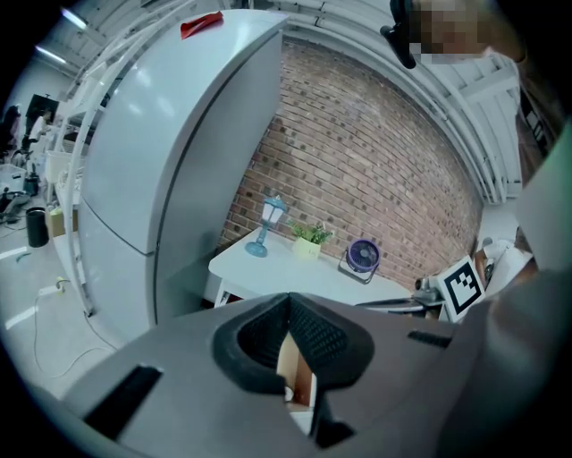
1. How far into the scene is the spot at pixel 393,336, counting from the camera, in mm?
44 mm
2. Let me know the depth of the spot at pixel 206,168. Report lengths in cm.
36.6 cm
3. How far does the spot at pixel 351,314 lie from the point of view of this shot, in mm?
64 mm
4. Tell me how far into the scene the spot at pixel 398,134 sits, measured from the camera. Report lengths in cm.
77.9 cm
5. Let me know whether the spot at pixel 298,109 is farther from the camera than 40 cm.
Yep
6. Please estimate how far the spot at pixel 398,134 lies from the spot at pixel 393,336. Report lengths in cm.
139.6 cm
